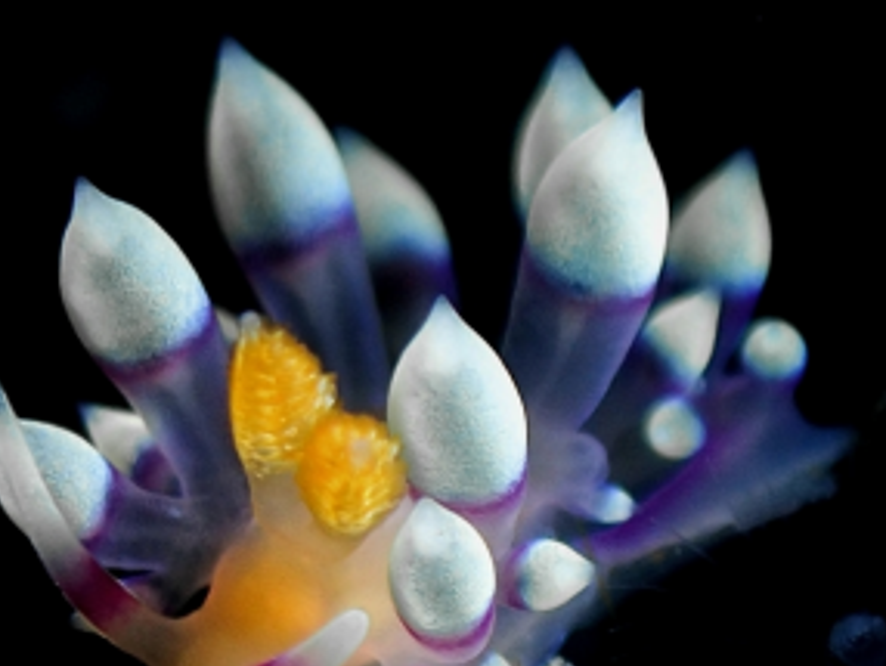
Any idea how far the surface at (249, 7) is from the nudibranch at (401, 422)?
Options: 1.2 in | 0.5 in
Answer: 0.5 in
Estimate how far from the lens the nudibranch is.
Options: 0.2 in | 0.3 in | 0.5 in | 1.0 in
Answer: 1.0 in
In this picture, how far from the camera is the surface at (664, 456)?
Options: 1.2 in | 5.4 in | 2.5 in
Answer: 1.2 in
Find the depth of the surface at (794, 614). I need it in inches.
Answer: 1.0 in.
